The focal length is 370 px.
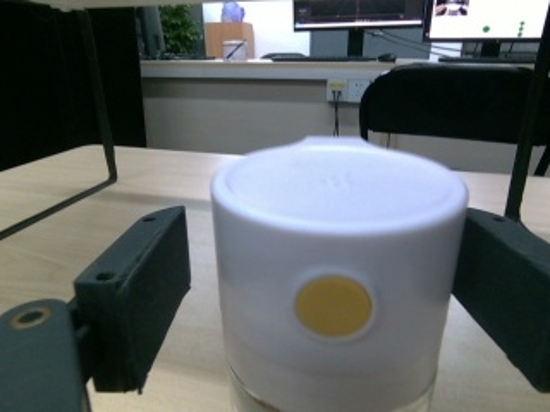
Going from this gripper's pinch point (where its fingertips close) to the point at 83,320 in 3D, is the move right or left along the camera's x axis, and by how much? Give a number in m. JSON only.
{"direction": "left", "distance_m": 0.046}

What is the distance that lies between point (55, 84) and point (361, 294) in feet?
5.76

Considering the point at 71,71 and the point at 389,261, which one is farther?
the point at 71,71

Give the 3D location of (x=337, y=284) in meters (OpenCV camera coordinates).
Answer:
(0.012, 0.014, 0.068)

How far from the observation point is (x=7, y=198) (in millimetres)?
438

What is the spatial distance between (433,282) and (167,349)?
18.2 cm

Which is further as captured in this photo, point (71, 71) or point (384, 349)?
point (71, 71)

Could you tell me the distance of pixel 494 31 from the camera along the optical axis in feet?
4.90

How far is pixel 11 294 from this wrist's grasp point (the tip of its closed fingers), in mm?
257

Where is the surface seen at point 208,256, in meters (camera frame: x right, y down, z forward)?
(-0.054, 0.042, 0.308)

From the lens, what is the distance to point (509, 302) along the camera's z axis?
73mm

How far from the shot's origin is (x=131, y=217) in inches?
15.15

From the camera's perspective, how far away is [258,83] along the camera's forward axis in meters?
1.57

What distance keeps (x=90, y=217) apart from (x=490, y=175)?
48.9 cm

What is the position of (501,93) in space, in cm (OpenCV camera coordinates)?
(47.0, -23.4, 75.5)

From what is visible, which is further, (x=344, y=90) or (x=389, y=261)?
(x=344, y=90)

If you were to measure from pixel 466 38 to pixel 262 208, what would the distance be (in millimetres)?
1817

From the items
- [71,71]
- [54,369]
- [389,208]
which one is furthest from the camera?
[71,71]

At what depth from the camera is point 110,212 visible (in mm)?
398

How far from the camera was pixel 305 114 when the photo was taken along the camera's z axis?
1.56 metres

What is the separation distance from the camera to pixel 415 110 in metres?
0.85

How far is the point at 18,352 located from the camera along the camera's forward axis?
0.05m

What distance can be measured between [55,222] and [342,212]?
0.38 metres

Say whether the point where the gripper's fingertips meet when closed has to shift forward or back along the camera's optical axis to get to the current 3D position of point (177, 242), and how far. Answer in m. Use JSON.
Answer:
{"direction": "back", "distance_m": 0.018}

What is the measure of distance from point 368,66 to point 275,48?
11.173ft

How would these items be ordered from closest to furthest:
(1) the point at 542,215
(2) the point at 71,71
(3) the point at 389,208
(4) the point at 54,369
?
(4) the point at 54,369 → (3) the point at 389,208 → (1) the point at 542,215 → (2) the point at 71,71

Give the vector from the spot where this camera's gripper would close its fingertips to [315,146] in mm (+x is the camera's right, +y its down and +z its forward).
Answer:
(0, -24, 2)
